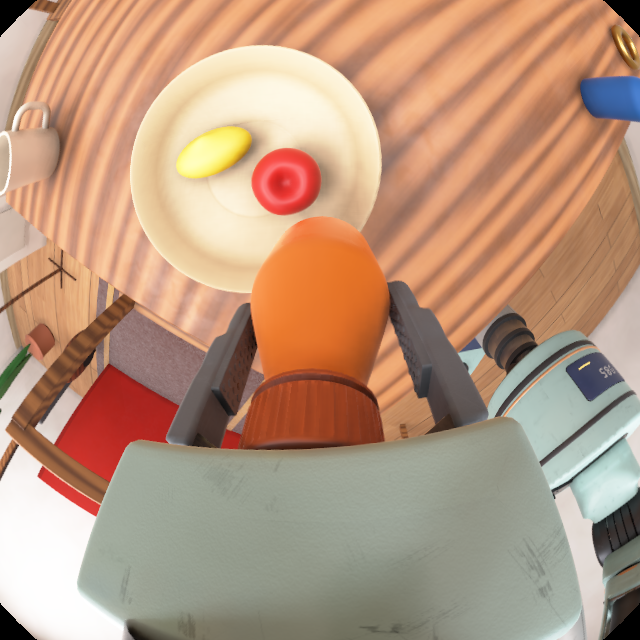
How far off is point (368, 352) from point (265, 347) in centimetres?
3.2

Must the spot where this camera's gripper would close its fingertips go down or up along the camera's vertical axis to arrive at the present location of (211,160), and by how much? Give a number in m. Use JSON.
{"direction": "up", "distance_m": 0.114}

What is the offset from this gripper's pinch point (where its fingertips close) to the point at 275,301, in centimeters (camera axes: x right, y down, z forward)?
(-1.6, 0.4, -4.8)

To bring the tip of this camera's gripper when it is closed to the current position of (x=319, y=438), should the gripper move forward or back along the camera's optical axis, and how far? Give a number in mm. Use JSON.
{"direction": "back", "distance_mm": 91}

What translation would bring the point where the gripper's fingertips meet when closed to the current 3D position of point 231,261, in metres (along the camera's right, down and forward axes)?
(-0.085, -0.045, 0.096)

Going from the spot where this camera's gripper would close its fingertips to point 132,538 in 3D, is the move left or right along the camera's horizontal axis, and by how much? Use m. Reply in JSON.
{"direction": "left", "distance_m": 0.034}

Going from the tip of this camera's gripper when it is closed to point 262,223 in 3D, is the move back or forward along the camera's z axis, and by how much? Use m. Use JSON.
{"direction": "forward", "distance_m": 0.090}

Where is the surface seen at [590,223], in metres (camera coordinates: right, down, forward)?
(1.545, -0.551, 0.804)

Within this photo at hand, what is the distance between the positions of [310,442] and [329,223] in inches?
4.48

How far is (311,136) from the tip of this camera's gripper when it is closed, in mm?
151

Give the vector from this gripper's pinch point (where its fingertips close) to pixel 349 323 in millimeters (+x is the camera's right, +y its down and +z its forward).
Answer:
(8, 11, -57)

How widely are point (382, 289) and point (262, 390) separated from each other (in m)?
0.064

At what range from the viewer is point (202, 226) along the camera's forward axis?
21.8 centimetres

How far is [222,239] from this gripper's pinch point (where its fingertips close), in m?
0.148

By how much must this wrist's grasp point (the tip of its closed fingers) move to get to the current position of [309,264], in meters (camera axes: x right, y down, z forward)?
(-0.005, -0.010, -0.043)

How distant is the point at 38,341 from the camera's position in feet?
3.713

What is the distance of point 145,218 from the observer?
0.594 ft

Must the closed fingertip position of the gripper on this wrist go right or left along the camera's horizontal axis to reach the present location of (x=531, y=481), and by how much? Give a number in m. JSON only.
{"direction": "right", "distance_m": 0.032}

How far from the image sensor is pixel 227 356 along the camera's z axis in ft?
0.307

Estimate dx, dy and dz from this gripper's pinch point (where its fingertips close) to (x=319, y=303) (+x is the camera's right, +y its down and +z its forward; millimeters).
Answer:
(-1, 5, -55)
